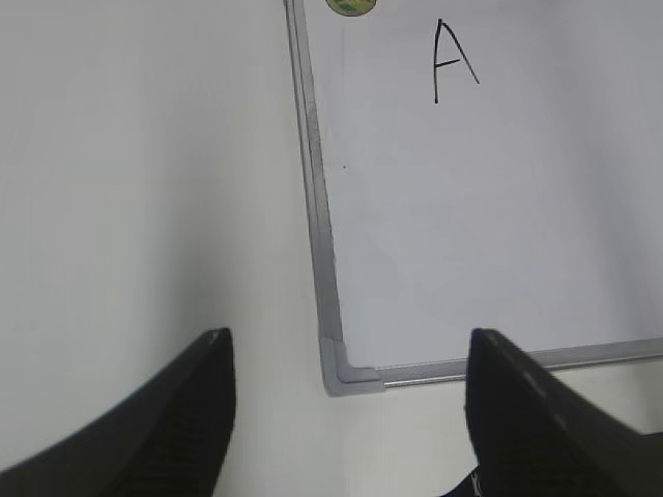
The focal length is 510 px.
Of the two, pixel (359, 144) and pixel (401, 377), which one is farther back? pixel (359, 144)
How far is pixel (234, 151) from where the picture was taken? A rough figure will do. about 48 cm
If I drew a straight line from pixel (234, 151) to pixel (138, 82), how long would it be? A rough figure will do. about 12 cm
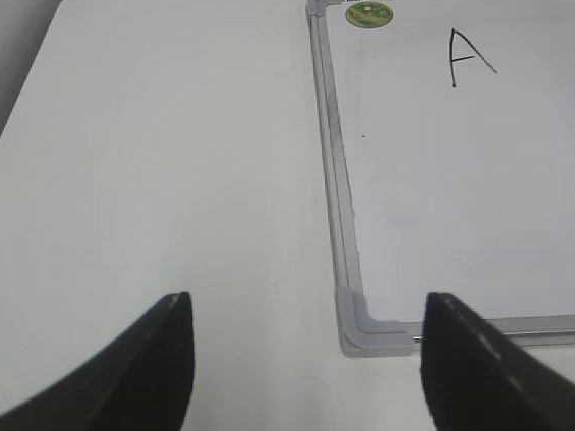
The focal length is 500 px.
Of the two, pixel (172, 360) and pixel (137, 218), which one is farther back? pixel (137, 218)
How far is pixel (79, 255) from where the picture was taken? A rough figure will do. about 40 cm
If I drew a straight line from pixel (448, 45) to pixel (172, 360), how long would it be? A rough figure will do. about 53 cm
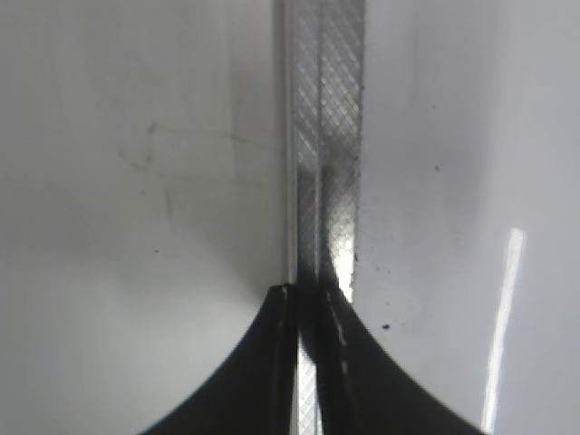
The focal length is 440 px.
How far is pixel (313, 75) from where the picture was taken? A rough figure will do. about 11 cm
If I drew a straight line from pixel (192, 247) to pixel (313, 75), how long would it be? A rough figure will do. about 5 cm
